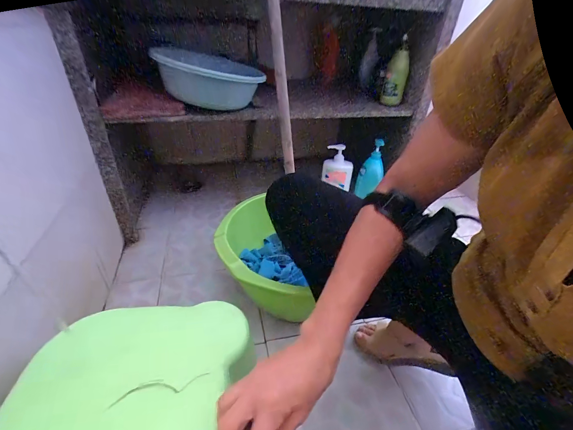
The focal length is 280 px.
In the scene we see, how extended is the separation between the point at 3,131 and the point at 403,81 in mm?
976

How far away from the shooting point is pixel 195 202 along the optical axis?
38.86 inches

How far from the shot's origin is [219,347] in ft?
1.250

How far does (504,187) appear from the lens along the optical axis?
322mm

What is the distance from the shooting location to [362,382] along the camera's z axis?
22.84 inches

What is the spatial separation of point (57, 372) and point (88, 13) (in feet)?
1.838

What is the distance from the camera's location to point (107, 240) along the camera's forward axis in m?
0.767

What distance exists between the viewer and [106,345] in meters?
0.361

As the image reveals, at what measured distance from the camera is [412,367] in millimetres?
581

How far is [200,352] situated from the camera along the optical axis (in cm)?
37.1

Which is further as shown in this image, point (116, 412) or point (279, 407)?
point (116, 412)

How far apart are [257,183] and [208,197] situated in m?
0.185

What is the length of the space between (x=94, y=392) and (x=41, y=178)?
1.703 ft

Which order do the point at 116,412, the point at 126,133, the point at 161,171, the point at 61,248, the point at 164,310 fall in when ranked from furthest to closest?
the point at 161,171 > the point at 126,133 > the point at 61,248 > the point at 164,310 > the point at 116,412

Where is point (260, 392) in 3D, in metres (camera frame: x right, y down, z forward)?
(-0.025, 0.171, 0.272)

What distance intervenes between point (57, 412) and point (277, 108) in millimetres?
721

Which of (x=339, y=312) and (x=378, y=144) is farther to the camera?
(x=378, y=144)

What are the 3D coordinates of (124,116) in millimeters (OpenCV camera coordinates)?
(-412, -250, 717)

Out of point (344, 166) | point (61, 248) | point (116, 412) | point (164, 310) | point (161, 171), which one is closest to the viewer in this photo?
point (116, 412)

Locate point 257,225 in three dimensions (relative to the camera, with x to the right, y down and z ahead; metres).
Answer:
(-0.082, 0.029, 0.796)

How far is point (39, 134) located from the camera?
59.7cm

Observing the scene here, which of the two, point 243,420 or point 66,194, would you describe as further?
point 66,194

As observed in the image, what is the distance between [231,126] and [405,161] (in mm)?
545
